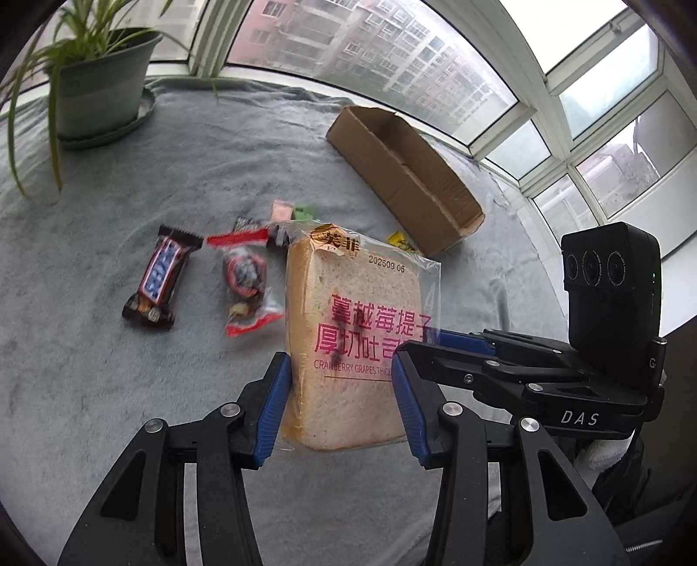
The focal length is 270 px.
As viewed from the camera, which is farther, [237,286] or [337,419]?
[237,286]

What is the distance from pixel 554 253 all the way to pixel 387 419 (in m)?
1.575

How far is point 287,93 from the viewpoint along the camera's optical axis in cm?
37.6

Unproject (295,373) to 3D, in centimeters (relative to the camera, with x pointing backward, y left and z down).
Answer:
(-11.2, 2.1, 3.7)

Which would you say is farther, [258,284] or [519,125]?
[519,125]

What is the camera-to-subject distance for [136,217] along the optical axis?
17.7cm

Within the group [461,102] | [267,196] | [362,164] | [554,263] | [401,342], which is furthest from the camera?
[554,263]

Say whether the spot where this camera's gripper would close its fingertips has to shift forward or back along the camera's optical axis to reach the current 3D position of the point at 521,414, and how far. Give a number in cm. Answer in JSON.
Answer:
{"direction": "back", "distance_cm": 4.7}

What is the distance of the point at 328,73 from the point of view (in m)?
0.417

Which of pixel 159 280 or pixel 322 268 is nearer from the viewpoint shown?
pixel 322 268

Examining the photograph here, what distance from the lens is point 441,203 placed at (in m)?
0.457

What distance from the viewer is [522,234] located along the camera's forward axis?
2.484ft

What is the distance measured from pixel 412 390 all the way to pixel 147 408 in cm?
16.8

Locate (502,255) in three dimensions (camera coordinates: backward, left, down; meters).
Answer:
(-0.539, -0.369, -0.078)

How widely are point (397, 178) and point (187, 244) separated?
0.863 ft

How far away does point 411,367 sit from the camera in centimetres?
10.6

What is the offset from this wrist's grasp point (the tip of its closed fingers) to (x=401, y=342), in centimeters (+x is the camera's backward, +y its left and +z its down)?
(-0.6, -3.1, -0.7)

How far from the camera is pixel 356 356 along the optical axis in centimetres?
12.3

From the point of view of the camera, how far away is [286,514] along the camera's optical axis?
142mm

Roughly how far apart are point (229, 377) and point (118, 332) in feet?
0.299

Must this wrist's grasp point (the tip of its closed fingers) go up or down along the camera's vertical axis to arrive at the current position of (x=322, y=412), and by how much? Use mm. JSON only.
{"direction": "down", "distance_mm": 21}

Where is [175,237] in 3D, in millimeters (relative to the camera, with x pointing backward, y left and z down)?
(-180, 133, -41)

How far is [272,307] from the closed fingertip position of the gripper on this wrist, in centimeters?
10.3

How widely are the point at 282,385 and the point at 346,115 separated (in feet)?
1.194

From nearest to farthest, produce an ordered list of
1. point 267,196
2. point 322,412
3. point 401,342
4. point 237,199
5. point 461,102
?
point 322,412 → point 401,342 → point 237,199 → point 267,196 → point 461,102

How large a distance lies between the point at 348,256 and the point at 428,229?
242 millimetres

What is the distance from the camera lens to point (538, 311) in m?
0.550
